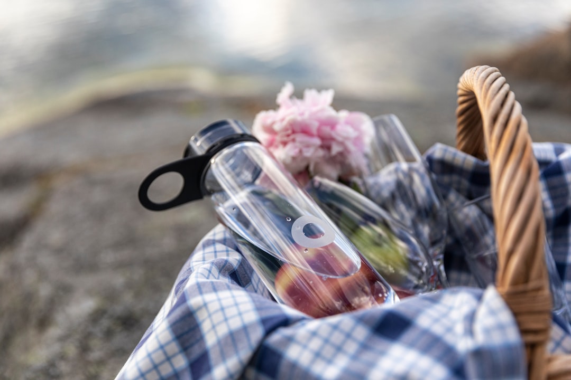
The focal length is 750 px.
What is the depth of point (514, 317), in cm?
45.3
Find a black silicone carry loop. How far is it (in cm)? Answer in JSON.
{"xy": [187, 174], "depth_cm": 63.0}
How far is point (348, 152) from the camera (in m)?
0.662
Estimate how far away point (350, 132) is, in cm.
65.4
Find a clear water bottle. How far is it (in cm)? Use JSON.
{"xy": [273, 222], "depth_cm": 58.4}
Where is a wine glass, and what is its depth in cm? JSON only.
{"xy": [406, 187], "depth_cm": 68.0}
